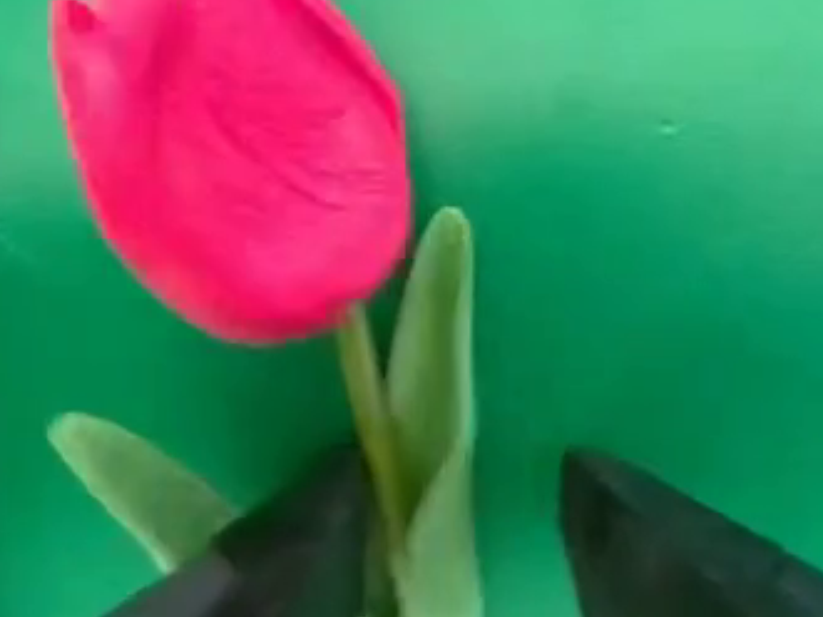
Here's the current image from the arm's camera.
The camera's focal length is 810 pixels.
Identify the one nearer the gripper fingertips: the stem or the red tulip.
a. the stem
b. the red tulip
a

